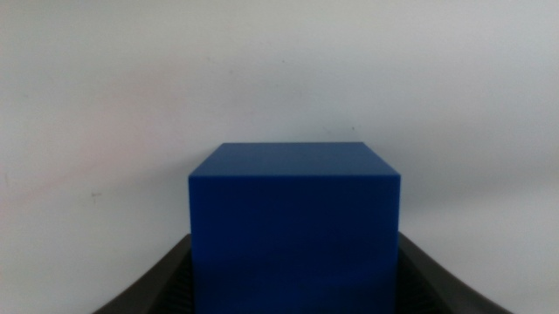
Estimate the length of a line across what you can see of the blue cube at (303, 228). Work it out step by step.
Real span ≈ 5.0 cm
Edge pixels: (191, 228), (397, 228)
Apparent span = 397 - 191 = 206 px
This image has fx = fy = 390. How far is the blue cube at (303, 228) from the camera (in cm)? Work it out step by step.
Distance = focal length * real span / apparent span = 390 * 5.0 / 206 = 9.5 cm
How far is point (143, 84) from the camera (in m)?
0.140
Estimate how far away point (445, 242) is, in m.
0.146
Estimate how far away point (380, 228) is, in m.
0.096
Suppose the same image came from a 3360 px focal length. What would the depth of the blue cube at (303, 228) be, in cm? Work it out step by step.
Distance = focal length * real span / apparent span = 3360 * 5.0 / 206 = 81.6 cm
